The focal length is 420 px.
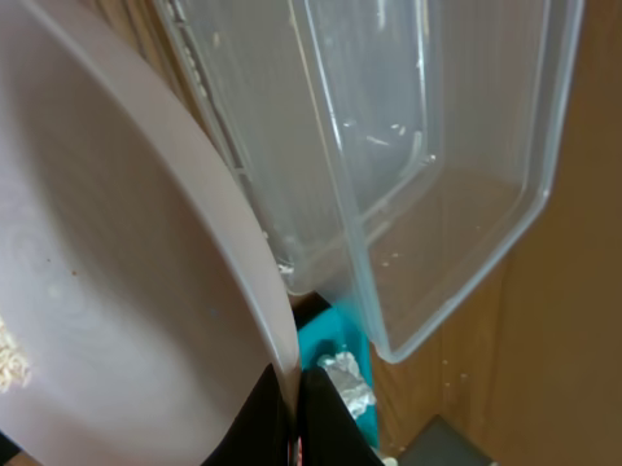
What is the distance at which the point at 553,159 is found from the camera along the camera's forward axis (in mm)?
294

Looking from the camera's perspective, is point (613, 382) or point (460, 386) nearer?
point (613, 382)

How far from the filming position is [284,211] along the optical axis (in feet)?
0.938

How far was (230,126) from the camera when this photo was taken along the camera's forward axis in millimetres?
233

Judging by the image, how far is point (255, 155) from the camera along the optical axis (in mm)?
252

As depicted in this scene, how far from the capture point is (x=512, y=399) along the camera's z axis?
825 mm

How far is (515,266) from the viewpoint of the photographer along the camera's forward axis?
0.627 metres

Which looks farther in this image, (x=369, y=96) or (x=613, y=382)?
(x=613, y=382)

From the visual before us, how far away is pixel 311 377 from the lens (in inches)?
3.30

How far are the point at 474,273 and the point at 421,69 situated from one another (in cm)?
15.6

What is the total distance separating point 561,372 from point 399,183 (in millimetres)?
524

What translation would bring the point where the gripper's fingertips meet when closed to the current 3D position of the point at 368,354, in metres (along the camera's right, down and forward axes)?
(0.062, 0.087, 0.329)

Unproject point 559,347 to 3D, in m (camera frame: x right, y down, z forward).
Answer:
(0.380, 0.176, 0.653)

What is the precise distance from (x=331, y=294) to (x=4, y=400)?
0.250 m

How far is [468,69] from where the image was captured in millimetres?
300

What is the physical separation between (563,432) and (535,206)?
0.661m

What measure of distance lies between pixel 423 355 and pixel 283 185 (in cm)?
37.9

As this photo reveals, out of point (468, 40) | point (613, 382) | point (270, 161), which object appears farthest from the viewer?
point (613, 382)

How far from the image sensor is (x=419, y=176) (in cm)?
37.2

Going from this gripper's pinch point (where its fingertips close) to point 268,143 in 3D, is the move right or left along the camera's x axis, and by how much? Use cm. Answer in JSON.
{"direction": "left", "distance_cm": 2.1}

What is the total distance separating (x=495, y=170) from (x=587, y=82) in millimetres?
183

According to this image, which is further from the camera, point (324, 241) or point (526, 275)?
point (526, 275)

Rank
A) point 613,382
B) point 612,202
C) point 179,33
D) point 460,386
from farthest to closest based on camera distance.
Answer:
point 460,386 → point 613,382 → point 612,202 → point 179,33

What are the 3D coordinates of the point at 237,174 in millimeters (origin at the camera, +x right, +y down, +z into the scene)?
(-43, -35, 248)

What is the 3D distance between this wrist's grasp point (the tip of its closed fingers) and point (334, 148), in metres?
0.086

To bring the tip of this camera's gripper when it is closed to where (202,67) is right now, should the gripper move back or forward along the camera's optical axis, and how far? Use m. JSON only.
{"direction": "forward", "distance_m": 0.114}

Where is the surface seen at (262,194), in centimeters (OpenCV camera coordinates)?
(-3.1, -2.4, 26.7)
